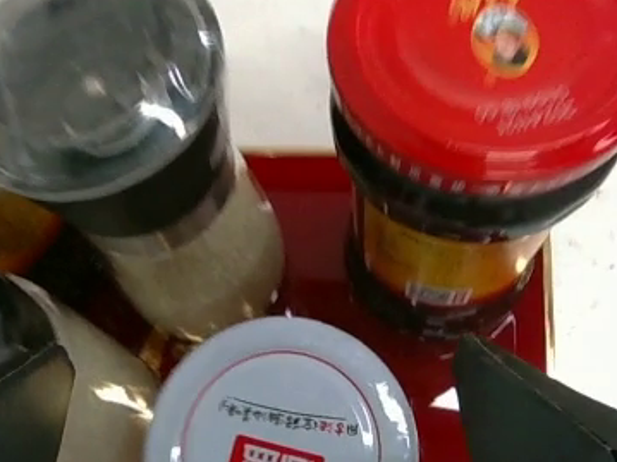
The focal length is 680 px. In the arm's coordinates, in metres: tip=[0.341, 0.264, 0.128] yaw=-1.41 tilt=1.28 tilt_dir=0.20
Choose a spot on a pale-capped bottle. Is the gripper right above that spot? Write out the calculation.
Pale-capped bottle: at (282, 455)
Spot straight below the gripper: (266, 365)
Offset right in the picture ≈ 0.004 m
Offset up in the picture ≈ -0.021 m
Picture right, in the arm's axes = (cos(yaw), sin(yaw)) = (cos(-1.41), sin(-1.41)) = (0.160, -0.987)
Picture up, in the arm's axes = (-sin(yaw), cos(yaw)) = (0.987, 0.160)
Move = offset right × picture right + offset up × picture up = 0.004 × (0.160, -0.987) + (-0.021) × (0.987, 0.160) = (-0.020, -0.007) m
New position = tip + move = (0.341, 0.264) + (-0.020, -0.007) = (0.321, 0.257) m
Distance to move = √((-0.020)² + (-0.007)²) = 0.021 m
Lined up (within 0.02 m)? 0.021 ≥ 0.02, so no
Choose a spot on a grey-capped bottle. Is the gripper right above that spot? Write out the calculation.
Grey-capped bottle: at (91, 74)
Spot straight below the gripper: (266, 365)
Offset right in the picture ≈ -0.030 m
Offset up in the picture ≈ 0.052 m
Picture right, in the arm's axes = (cos(yaw), sin(yaw)) = (cos(-1.41), sin(-1.41)) = (0.160, -0.987)
Picture up, in the arm's axes = (-sin(yaw), cos(yaw)) = (0.987, 0.160)
Move = offset right × picture right + offset up × picture up = -0.030 × (0.160, -0.987) + 0.052 × (0.987, 0.160) = (0.047, 0.038) m
New position = tip + move = (0.341, 0.264) + (0.047, 0.038) = (0.388, 0.302) m
Distance to move = √(0.047² + 0.038²) = 0.060 m
Lined up (within 0.02 m)? 0.060 ≥ 0.02, so no
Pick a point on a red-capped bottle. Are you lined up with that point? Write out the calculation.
Red-capped bottle: at (495, 38)
Spot straight below the gripper: (266, 365)
Offset right in the picture ≈ 0.052 m
Offset up in the picture ≈ 0.051 m
Picture right, in the arm's axes = (cos(yaw), sin(yaw)) = (cos(-1.41), sin(-1.41)) = (0.160, -0.987)
Picture up, in the arm's axes = (-sin(yaw), cos(yaw)) = (0.987, 0.160)
Move = offset right × picture right + offset up × picture up = 0.052 × (0.160, -0.987) + 0.051 × (0.987, 0.160) = (0.059, -0.043) m
New position = tip + move = (0.341, 0.264) + (0.059, -0.043) = (0.400, 0.221) m
Distance to move = √(0.059² + (-0.043)²) = 0.073 m
Lined up (within 0.02 m)? 0.073 ≥ 0.02, so no
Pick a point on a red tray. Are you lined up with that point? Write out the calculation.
Red tray: at (308, 220)
Spot straight below the gripper: (266, 365)
Offset right in the picture ≈ 0.002 m
Offset up in the picture ≈ 0.083 m
Picture right, in the arm's axes = (cos(yaw), sin(yaw)) = (cos(-1.41), sin(-1.41)) = (0.160, -0.987)
Picture up, in the arm's axes = (-sin(yaw), cos(yaw)) = (0.987, 0.160)
Move = offset right × picture right + offset up × picture up = 0.002 × (0.160, -0.987) + 0.083 × (0.987, 0.160) = (0.082, 0.011) m
New position = tip + move = (0.341, 0.264) + (0.082, 0.011) = (0.423, 0.275) m
Distance to move = √(0.082² + 0.011²) = 0.083 m
Lined up (within 0.02 m)? 0.083 ≥ 0.02, so no
